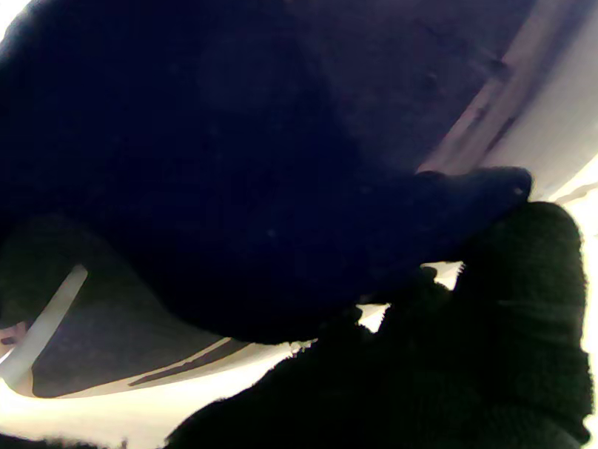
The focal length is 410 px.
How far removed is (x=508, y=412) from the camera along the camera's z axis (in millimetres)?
66

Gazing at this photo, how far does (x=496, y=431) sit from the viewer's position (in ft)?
0.210

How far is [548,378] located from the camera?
0.225 feet

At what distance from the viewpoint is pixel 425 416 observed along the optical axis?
65mm

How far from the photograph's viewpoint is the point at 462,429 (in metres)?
0.064

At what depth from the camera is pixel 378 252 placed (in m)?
0.086

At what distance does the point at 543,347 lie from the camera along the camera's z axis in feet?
0.233
